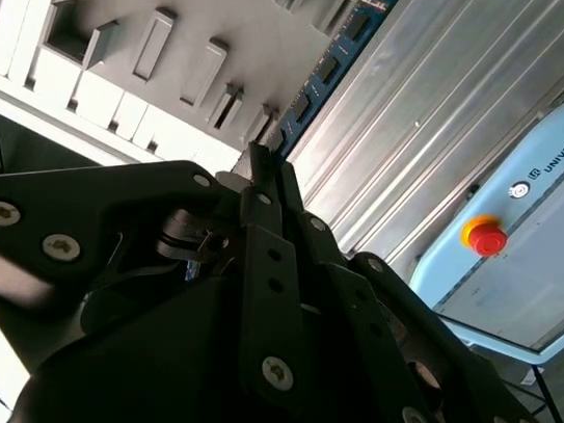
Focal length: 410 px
Tapping the grey holder block near (160, 25) on its right side as the camera sees it: will that move the grey holder block near (160, 25) away from the red button near (488, 240)?
Answer:
yes
If image x increased to the left instead, would the x of the red button near (488, 240) minus the x of the grey holder block near (160, 25) be negative or positive?
Answer:
negative
In OpenGL-style texture coordinates with v = 0 at the bottom of the image, which has the smaller v, the red button near (488, 240) or the grey holder block near (160, 25)?
Answer:
the red button
